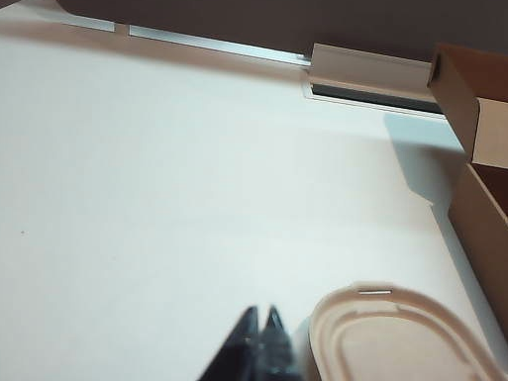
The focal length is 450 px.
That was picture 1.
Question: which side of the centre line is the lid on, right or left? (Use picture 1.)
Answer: right

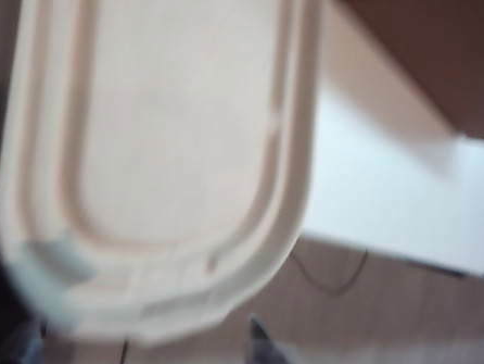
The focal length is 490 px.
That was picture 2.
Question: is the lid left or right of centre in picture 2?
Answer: left

